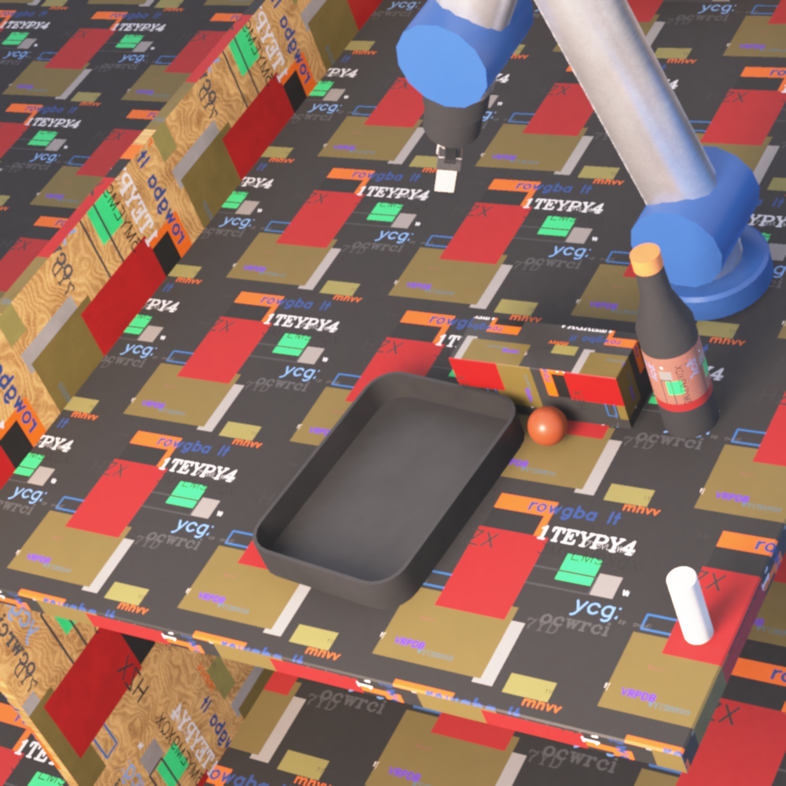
the ball at column 547, row 425 distance from the bottle at column 672, row 350 (m): 0.18
distance camera to the bottle at column 672, row 350 (m): 1.84
camera depth of the box at column 556, row 369 (m): 1.95
farther object (the surface at column 94, row 301 | the cylinder at column 690, row 605): surface at column 94, row 301
more distant: the surface at column 416, row 677 or the surface at column 202, row 398: surface at column 202, row 398
distance camera to the ball at column 547, row 425 (m): 1.95
the surface at column 113, row 521 z-depth (m): 2.11
